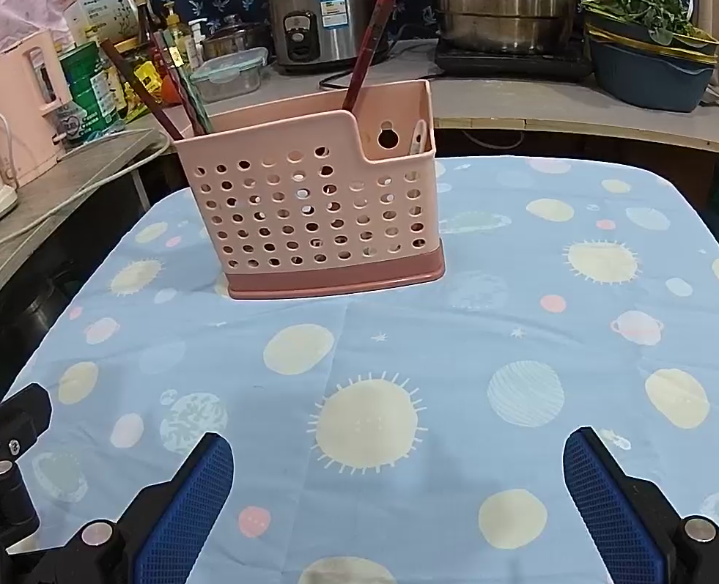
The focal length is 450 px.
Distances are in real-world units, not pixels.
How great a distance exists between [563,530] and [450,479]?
0.067 metres

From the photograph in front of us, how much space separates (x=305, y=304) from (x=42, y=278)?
20.28 inches

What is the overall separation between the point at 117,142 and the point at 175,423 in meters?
0.562

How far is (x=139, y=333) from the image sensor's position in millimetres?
367

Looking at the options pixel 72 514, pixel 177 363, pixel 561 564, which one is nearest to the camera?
pixel 561 564

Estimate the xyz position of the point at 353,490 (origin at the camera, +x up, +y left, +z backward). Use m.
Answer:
(-0.108, 0.005, -0.231)

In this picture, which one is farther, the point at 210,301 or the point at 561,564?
the point at 210,301

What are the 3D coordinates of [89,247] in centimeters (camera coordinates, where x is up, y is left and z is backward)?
(8.2, 47.1, -68.6)

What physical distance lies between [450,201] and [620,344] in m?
0.236

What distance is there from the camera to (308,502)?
230 millimetres

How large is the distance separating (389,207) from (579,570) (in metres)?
0.259

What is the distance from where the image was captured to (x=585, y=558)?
0.174 m

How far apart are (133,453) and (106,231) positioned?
558 mm

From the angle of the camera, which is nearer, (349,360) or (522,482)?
(522,482)

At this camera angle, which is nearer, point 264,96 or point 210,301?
point 210,301

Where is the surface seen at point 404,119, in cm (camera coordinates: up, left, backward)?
(13.3, -3.3, -33.3)

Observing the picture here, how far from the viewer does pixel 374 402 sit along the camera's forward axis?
10.78 inches

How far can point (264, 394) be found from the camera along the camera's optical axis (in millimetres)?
294

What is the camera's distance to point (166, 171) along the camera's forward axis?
79.7 centimetres

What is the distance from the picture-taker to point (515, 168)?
1.619 feet

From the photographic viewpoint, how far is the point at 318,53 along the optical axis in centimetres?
80.3

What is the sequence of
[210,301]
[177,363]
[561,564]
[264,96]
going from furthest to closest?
[264,96] → [210,301] → [177,363] → [561,564]

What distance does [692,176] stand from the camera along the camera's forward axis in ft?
2.011
